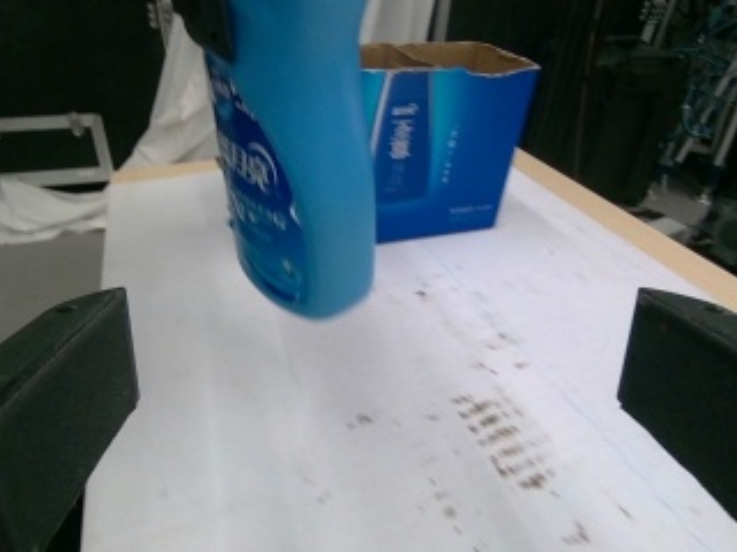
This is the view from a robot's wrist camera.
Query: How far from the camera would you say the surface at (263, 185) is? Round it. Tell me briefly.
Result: Maybe 20 centimeters.
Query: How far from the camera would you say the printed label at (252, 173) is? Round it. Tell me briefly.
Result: Maybe 20 centimeters.
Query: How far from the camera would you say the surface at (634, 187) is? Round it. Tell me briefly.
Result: Maybe 214 centimeters.
